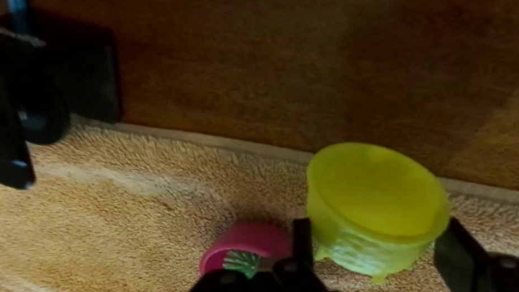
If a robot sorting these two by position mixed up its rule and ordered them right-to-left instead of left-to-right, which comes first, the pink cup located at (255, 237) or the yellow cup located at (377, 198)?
the yellow cup

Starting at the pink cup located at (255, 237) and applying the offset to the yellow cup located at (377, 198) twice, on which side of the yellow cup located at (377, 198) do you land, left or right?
right

